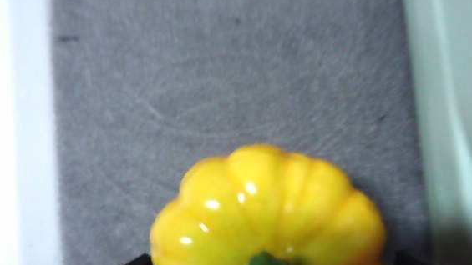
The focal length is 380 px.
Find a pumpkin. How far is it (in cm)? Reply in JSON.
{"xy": [269, 264], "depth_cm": 9.1}
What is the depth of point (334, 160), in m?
0.166
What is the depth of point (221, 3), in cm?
16.9
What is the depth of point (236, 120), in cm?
16.6
